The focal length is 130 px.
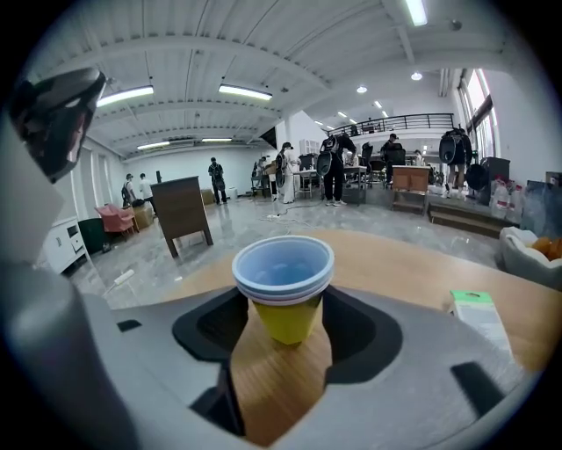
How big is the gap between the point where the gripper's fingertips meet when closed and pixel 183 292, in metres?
0.20

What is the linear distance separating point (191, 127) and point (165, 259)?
4.77m

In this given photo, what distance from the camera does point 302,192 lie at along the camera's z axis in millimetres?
3741

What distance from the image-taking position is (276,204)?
11.122ft

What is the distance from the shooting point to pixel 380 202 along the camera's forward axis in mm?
2361

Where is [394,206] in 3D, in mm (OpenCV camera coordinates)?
(2060, -269, 2016)

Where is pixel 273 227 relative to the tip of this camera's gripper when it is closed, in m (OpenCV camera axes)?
(-0.135, 0.037, 1.676)

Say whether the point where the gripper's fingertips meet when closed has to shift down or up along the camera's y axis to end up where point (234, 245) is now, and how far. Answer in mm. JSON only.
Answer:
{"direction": "down", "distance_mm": 215}

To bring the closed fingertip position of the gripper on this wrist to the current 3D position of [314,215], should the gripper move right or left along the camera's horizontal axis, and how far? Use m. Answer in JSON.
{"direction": "right", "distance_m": 0.506}

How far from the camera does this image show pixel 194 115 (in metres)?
2.81

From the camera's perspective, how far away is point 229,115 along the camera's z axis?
334.7 centimetres

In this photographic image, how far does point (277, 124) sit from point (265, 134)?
1.10 meters

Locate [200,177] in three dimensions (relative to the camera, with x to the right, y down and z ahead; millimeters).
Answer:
(-3585, -1834, 4969)

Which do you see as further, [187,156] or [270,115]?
[187,156]

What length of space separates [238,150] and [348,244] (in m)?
6.60

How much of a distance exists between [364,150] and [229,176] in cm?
533.7

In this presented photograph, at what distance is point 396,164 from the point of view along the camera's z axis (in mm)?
2416

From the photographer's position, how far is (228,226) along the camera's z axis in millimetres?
2013

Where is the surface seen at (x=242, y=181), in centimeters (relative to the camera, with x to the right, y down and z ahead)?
(-196.7, -187.1, 599.6)

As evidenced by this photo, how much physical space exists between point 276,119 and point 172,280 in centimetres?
504.6

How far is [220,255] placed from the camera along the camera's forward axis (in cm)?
116.4

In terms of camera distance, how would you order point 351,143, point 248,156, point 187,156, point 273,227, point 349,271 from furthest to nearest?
point 248,156 → point 187,156 → point 351,143 → point 273,227 → point 349,271

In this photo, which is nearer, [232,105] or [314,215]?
[314,215]

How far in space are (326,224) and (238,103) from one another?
3911 millimetres

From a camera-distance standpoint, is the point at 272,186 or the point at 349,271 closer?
the point at 349,271

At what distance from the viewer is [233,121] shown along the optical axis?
12.592 ft

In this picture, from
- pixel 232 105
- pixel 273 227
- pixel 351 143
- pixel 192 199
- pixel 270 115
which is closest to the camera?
pixel 192 199
